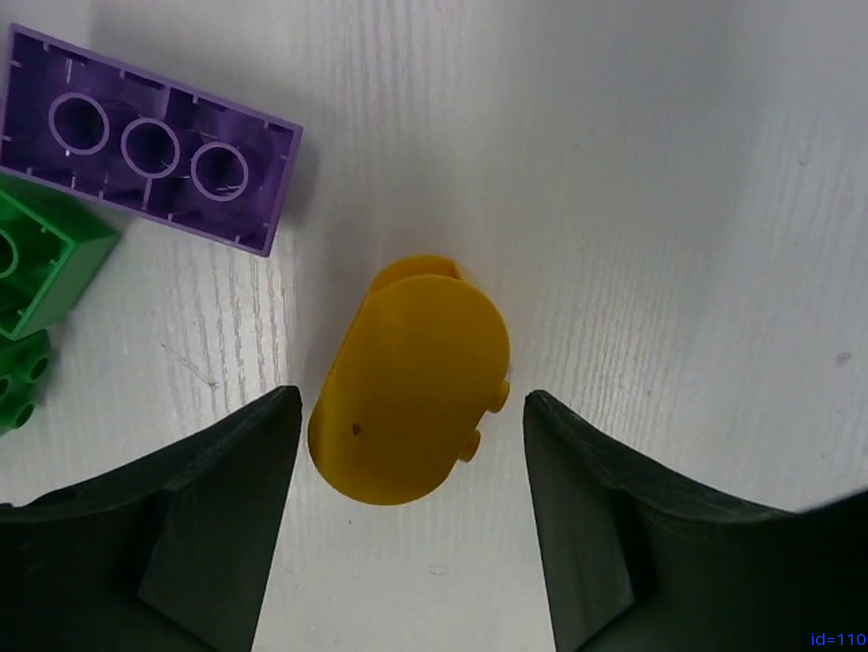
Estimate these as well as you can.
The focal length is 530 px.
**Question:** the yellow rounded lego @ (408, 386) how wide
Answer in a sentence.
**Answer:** It's about 1.5 inches across.

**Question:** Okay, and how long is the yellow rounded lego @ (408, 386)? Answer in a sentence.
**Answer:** I'd guess 2.5 inches.

